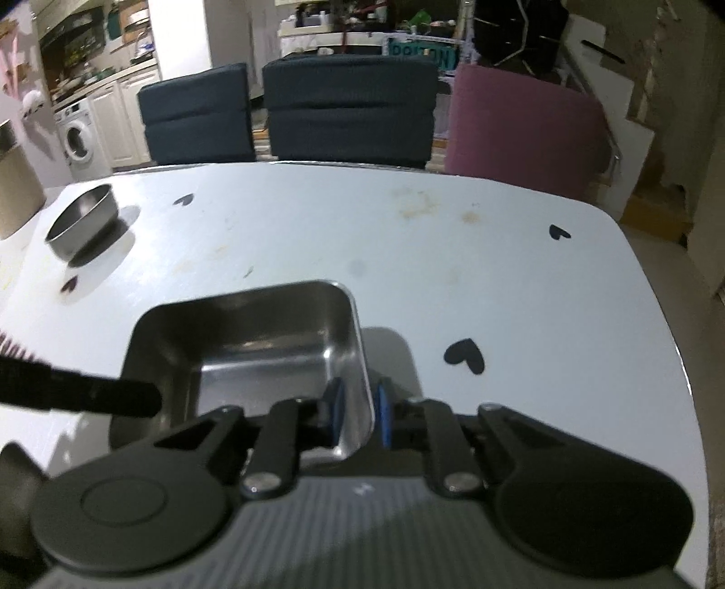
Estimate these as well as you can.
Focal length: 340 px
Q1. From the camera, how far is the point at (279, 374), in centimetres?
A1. 18.8 cm.

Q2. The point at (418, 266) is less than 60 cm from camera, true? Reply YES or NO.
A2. YES.

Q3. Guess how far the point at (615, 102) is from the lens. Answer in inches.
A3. 45.2 in.

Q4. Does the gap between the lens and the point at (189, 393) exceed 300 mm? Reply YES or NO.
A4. NO.

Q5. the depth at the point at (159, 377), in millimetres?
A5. 166 mm.

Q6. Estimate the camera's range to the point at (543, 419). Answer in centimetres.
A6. 17.8 cm.

